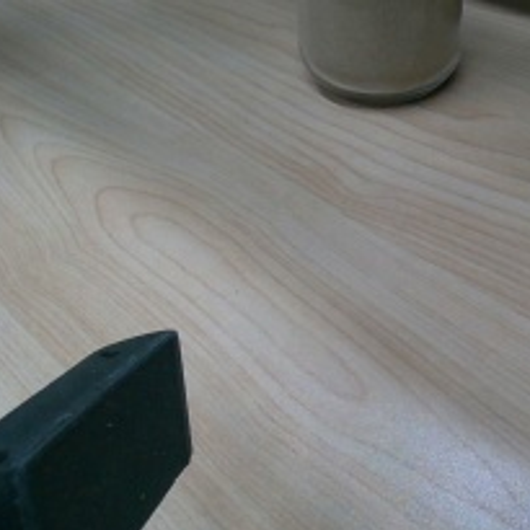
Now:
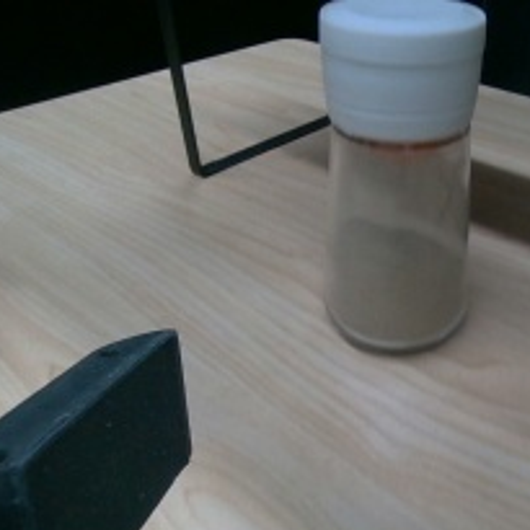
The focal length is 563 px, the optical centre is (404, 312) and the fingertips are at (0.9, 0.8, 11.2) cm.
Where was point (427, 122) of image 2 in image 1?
out of view
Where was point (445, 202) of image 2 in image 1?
out of view
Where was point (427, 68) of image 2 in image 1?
out of view
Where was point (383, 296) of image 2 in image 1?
[359, 38]
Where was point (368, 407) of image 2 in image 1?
[341, 149]
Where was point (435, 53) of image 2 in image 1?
out of view
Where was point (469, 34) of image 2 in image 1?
out of view
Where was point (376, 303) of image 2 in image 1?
[351, 46]
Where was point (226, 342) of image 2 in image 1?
[191, 96]
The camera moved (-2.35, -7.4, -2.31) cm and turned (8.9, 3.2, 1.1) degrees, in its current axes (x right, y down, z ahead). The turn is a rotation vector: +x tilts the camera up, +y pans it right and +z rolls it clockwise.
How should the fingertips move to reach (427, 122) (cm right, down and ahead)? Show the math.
Same point in image 1: out of view, so can't triangulate
Depth by eye ~ 22.9 cm
Right of the camera = (x - centre x) * depth / focal length = (427 - 404) * 22.9 / 563 = 0.9 cm
Down from the camera = (y - centre y) * depth / focal length = (122 - 312) * 22.9 / 563 = -7.7 cm
From the fingertips = (right, down, depth) - fingertips = (0.9, -7.7, 22.9) - (0.9, 0.8, 11.2) = (0.0, -8.5, 11.7) cm
If I closed now, would that point be between the fingertips? no
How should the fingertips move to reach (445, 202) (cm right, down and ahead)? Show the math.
Same point in image 1: out of view, so can't triangulate
Depth by eye ~ 25.9 cm
Right of the camera = (x - centre x) * depth / focal length = (445 - 404) * 25.9 / 563 = 1.9 cm
Down from the camera = (y - centre y) * depth / focal length = (202 - 312) * 25.9 / 563 = -5.1 cm
From the fingertips = (right, down, depth) - fingertips = (1.9, -5.1, 25.9) - (0.9, 0.8, 11.2) = (1.0, -5.9, 14.7) cm
If I closed now, would that point be between the fingertips? no
